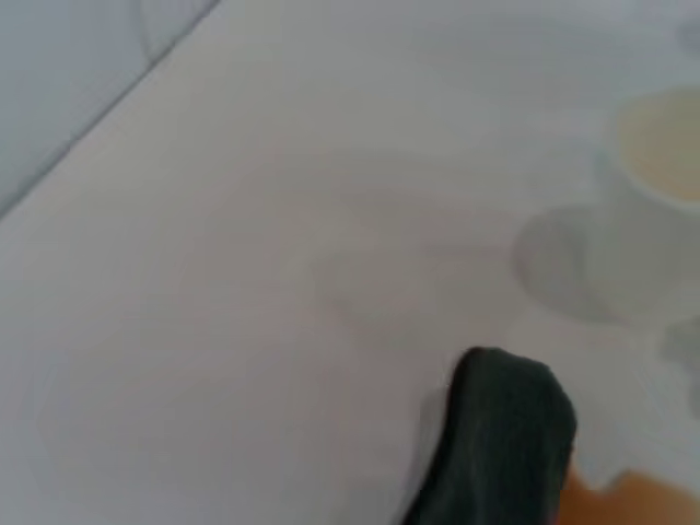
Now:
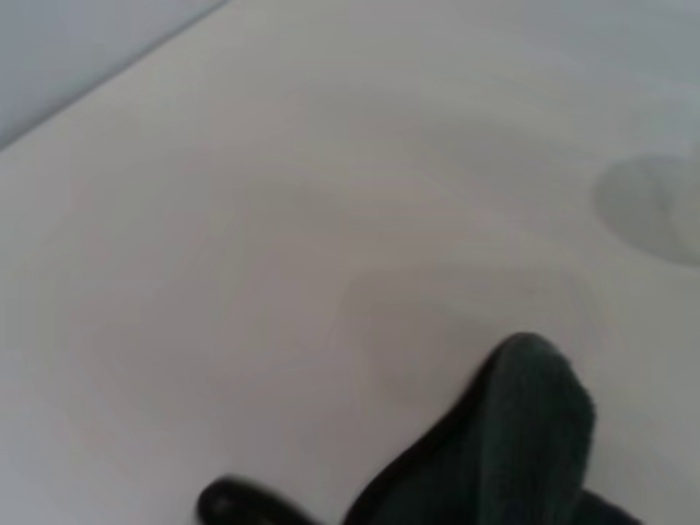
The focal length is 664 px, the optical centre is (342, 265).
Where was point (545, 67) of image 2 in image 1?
[480, 115]
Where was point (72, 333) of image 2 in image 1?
[61, 472]
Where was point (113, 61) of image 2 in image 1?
[60, 166]
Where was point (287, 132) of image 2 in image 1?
[241, 221]
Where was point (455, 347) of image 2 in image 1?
[429, 431]
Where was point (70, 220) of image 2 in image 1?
[42, 349]
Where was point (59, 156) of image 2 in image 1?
[21, 280]
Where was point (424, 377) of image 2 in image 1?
[404, 468]
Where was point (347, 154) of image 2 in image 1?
[302, 237]
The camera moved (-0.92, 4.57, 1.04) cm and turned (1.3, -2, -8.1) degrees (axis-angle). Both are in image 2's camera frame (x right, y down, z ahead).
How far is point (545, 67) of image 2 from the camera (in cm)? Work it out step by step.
In image 1: (480, 115)
Lens distortion: small
Without the rotation = (480, 115) rotated by (-1.3, 2, 8.1) degrees = (522, 152)
Parallax in y = 152 − 67 = 85 px
Pixels from centre = 152 − 265 = -113 px
Depth = (focal length × move down − pixels from centre × move ahead) / parallax = (664 × 4.57 − (-113) × 1.04) / 85 = (3034.48 − (-117.52)) / 85 = 3152 / 85 = 37.1 cm
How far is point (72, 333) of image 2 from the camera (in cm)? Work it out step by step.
In image 1: (61, 472)
Lens distortion: small
Without the rotation = (61, 472) rotated by (-1.3, 2, 8.1) degrees = (59, 446)
Parallax in y = 446 − 333 = 113 px
Pixels from centre = 446 − 265 = 181 px
Depth = (focal length × move down − pixels from centre × move ahead) / parallax = (664 × 4.57 − 181 × 1.04) / 113 = (3034.48 − 188.24) / 113 = 2846.24 / 113 = 25.2 cm
